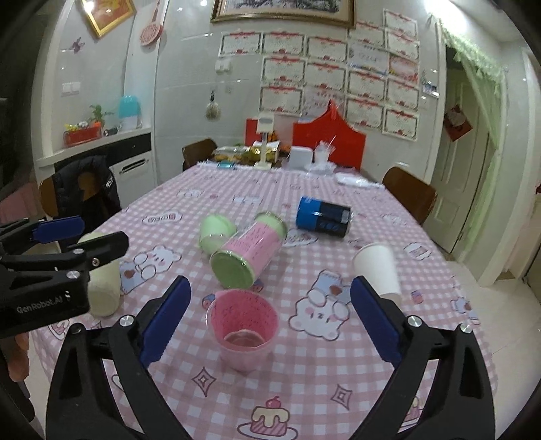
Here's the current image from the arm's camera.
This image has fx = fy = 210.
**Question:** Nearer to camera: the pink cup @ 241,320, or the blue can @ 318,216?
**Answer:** The pink cup

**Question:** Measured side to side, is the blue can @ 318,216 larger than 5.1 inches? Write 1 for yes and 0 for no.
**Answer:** 0

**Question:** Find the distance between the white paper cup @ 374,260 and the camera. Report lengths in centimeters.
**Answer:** 27.0 centimeters

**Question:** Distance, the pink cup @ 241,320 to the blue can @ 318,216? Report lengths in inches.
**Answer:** 10.4 inches

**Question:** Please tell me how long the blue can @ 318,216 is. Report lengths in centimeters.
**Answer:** 10.8 centimeters

